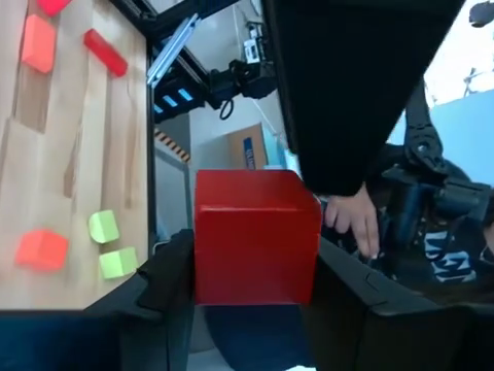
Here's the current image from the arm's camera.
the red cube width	3.1 centimetres
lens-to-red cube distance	8.2 centimetres
